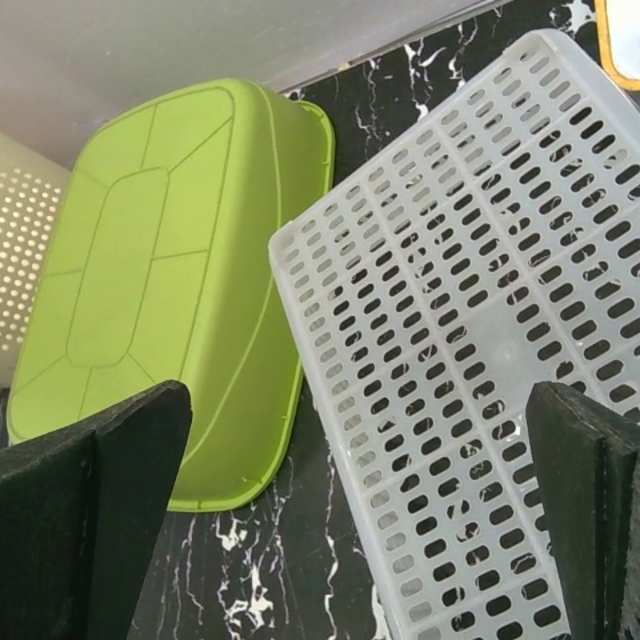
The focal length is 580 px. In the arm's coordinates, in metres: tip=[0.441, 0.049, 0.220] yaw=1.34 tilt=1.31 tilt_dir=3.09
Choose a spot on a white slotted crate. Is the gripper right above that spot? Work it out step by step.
White slotted crate: at (523, 254)
Where the gripper would land: (500, 449)
Error right in the picture: about 0.019 m
Error up in the picture: about 0.081 m
Picture right, in the arm's axes = (cos(yaw), sin(yaw)) = (cos(1.34), sin(1.34)) = (0.229, 0.973)
Picture up, in the arm's axes = (-sin(yaw), cos(yaw)) = (-0.973, 0.229)
Move = error right * picture right + error up * picture up = 0.019 * (0.229, 0.973) + 0.081 * (-0.973, 0.229) = (-0.074, 0.037) m
New position = tip + move = (0.441, 0.049) + (-0.074, 0.037) = (0.367, 0.086) m
Length of the move = sqrt((-0.074)^2 + 0.037^2) = 0.083 m
Lined up (within 0.02 m)? 0.083 >= 0.02, so no
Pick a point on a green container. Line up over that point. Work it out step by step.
Green container: at (206, 167)
Where the gripper would land: (500, 449)
Error right in the picture: about -0.212 m
Error up in the picture: about 0.226 m
Picture right, in the arm's axes = (cos(yaw), sin(yaw)) = (cos(1.34), sin(1.34)) = (0.229, 0.973)
Picture up, in the arm's axes = (-sin(yaw), cos(yaw)) = (-0.973, 0.229)
Move = error right * picture right + error up * picture up = -0.212 * (0.229, 0.973) + 0.226 * (-0.973, 0.229) = (-0.268, -0.155) m
New position = tip + move = (0.441, 0.049) + (-0.268, -0.155) = (0.173, -0.106) m
Length of the move = sqrt((-0.268)^2 + (-0.155)^2) = 0.310 m
Lined up to begin with (within 0.02 m)? 0.310 >= 0.02, so no
